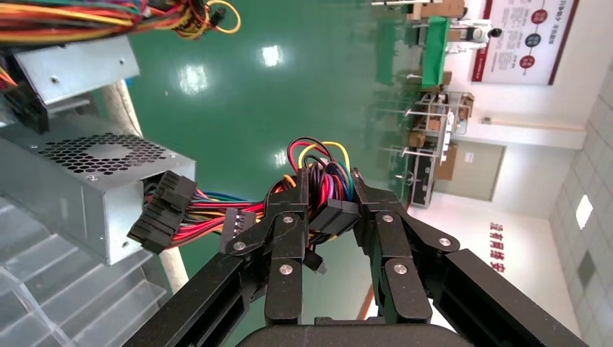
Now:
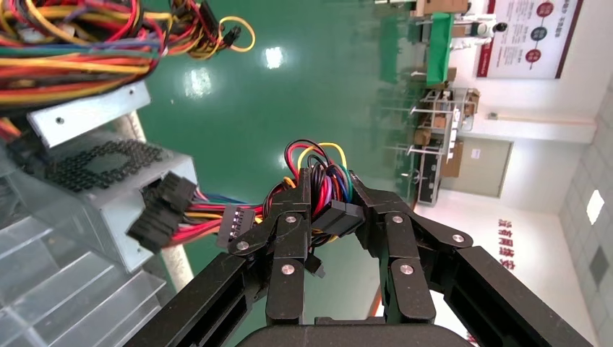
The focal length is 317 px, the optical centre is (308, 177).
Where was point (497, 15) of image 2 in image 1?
[492, 21]
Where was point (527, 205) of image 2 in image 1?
[518, 209]
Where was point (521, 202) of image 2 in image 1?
[513, 206]
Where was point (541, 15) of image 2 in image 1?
[536, 22]
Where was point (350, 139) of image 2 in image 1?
[345, 140]
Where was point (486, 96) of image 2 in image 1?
[480, 100]
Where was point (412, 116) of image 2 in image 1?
[407, 118]
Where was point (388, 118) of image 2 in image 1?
[383, 120]
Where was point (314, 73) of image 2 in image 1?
[309, 72]
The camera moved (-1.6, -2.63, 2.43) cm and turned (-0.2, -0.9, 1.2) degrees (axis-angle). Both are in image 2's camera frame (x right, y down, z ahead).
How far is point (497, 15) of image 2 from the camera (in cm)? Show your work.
In image 1: (492, 21)
Lens distortion: small
Corrected for the turn = (492, 21) rotated by (0.2, 0.9, -1.2) degrees = (496, 14)
Shift in x = 496 - 497 = -1 px, too small to triangulate
Estimated depth: about 731.2 cm
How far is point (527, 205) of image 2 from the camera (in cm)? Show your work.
In image 1: (518, 209)
Lens distortion: small
Corrected for the turn = (518, 209) rotated by (0.2, 0.9, -1.2) degrees = (526, 204)
Shift in x = 526 - 527 = -1 px, too small to triangulate
Estimated depth: about 866.5 cm
